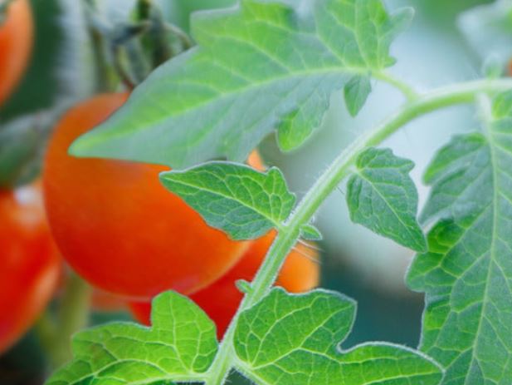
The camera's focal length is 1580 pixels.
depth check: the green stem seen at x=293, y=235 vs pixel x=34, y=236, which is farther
pixel x=34, y=236
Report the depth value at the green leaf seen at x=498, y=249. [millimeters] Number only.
275
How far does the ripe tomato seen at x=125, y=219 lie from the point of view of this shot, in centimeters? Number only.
31.0
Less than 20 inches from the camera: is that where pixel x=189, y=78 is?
yes
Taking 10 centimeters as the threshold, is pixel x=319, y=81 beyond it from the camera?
yes
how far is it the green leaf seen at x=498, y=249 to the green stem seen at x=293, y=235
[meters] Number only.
0.037
